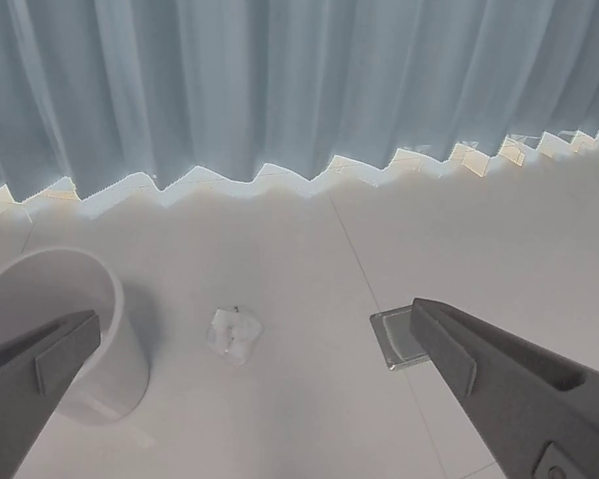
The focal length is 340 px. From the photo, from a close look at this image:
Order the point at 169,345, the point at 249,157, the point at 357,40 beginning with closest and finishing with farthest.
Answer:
the point at 169,345, the point at 357,40, the point at 249,157

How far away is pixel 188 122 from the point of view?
30.46 inches

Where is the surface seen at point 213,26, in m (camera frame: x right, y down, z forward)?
(-0.167, -0.415, 0.569)

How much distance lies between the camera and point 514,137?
100.0 cm

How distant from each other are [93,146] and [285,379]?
660 millimetres

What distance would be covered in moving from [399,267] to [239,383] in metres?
0.404

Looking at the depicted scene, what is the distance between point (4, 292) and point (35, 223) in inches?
17.48

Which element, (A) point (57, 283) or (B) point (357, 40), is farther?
(B) point (357, 40)

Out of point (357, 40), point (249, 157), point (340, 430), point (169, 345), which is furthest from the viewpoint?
point (249, 157)

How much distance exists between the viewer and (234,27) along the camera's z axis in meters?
0.552

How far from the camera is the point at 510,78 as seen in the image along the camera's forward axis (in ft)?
2.556

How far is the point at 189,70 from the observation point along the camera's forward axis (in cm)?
66.5

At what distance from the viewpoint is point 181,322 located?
24.88 inches

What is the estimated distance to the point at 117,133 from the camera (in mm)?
737

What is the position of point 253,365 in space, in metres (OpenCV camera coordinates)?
(-0.076, 0.222, 0.596)

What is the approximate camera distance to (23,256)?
1.349 feet

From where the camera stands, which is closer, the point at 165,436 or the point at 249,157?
the point at 165,436

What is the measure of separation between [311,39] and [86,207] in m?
0.705

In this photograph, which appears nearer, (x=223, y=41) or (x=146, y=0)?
(x=146, y=0)

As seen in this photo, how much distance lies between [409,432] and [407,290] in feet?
0.920

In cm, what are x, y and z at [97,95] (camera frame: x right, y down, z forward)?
(-45.5, -30.4, 63.2)

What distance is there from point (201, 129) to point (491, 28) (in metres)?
0.754

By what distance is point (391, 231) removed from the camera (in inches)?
32.25
